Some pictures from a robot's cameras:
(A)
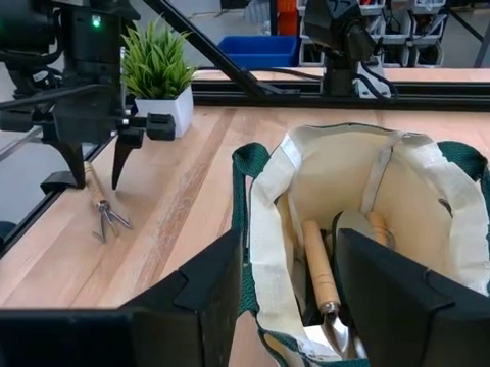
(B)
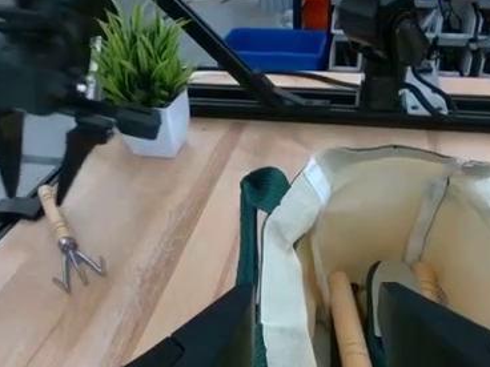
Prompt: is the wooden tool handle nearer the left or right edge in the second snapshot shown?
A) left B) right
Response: B

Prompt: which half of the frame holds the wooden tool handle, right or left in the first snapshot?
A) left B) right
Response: B

